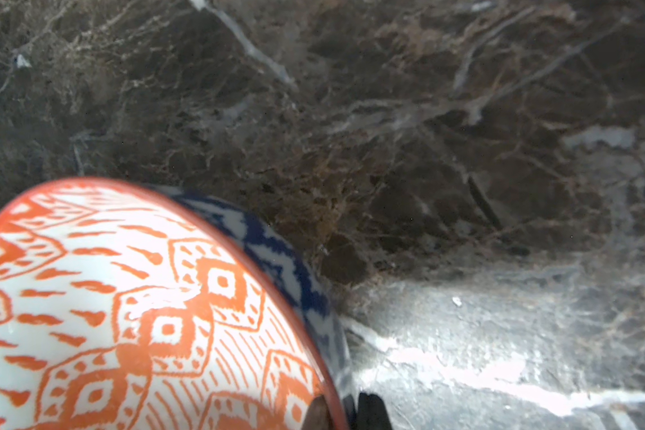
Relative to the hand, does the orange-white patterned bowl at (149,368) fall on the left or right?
Left.
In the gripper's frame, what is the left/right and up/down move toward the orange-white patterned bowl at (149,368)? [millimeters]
73 mm to the left, 30 mm down.
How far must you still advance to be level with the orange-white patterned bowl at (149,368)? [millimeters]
About 37 mm.
